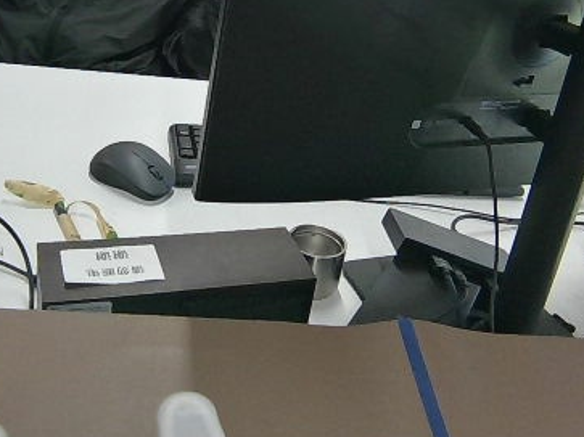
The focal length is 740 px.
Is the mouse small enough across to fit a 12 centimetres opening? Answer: yes
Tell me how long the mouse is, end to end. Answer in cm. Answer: 9.7 centimetres
